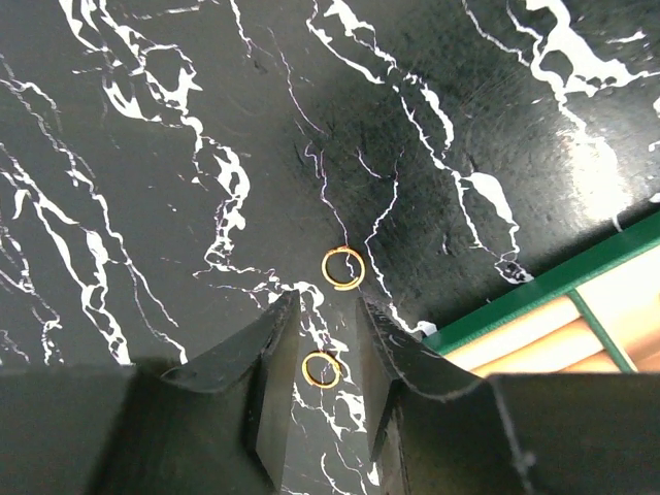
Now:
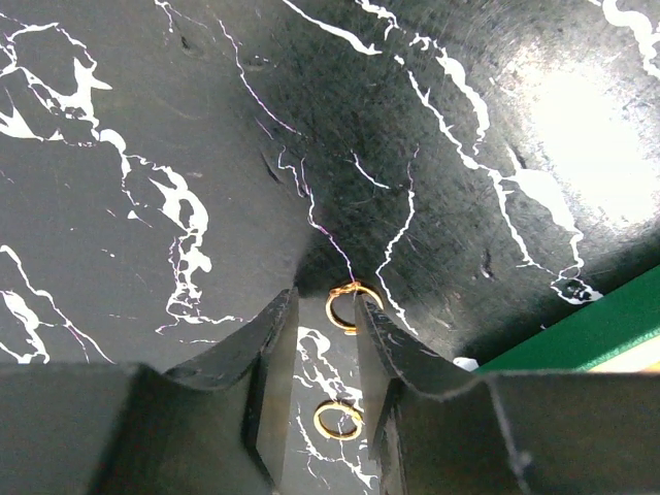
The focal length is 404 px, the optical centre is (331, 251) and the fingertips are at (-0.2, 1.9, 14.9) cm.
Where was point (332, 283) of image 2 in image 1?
[330, 246]
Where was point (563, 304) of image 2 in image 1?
[503, 282]
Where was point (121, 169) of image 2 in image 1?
[195, 146]
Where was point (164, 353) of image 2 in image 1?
[195, 294]
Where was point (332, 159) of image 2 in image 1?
[343, 152]
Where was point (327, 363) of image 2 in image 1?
[319, 316]
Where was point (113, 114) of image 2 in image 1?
[199, 107]
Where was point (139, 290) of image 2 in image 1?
[188, 239]
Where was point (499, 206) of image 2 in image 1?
[458, 199]
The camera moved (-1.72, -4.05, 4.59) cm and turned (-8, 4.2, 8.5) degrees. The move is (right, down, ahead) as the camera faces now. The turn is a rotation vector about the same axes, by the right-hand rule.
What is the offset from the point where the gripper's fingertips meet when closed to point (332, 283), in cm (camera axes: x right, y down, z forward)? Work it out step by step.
In image 1: (330, 246)
Lens distortion: small
Corrected for the turn = (330, 246) rotated by (8, -4.2, -8.5) degrees = (295, 192)
Disparity in y = 192 - 283 = -91 px
Pixels from centre = 192 - 251 = -59 px
Depth = (focal length · move down - pixels from centre · move ahead) / disparity = (404 · (-4.05) - (-59) · 4.59) / (-91) = (-1636.2 - (-270.81)) / (-91) = -1365.39 / (-91) = 15.0 cm
Right of the camera = (x - centre x) · depth / focal length = (332 - 331) · 15.0 / 404 = 0.0 cm
Down from the camera = (y - centre y) · depth / focal length = (283 - 251) · 15.0 / 404 = 1.2 cm
From the fingertips = (right, down, depth) - fingertips = (0.0, 1.2, 15.0) - (-0.2, 1.9, 14.9) = (0.2, -0.7, 0.1) cm
Would closing now pinch that exact spot? maybe
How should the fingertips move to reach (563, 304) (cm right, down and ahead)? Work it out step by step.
In image 1: (503, 282)
Lens distortion: small
Corrected for the turn = (503, 282) rotated by (8, -4.2, -8.5) degrees = (468, 203)
Disparity in y = 203 - 304 = -101 px
Pixels from centre = 203 - 251 = -48 px
Depth = (focal length · move down - pixels from centre · move ahead) / disparity = (404 · (-4.05) - (-48) · 4.59) / (-101) = (-1636.2 - (-220.32)) / (-101) = -1415.88 / (-101) = 14.0 cm
Right of the camera = (x - centre x) · depth / focal length = (563 - 331) · 14.0 / 404 = 8.0 cm
Down from the camera = (y - centre y) · depth / focal length = (304 - 251) · 14.0 / 404 = 1.8 cm
From the fingertips = (right, down, depth) - fingertips = (8.0, 1.8, 14.0) - (-0.2, 1.9, 14.9) = (8.2, -0.1, -0.9) cm
Would closing now pinch that exact spot? no
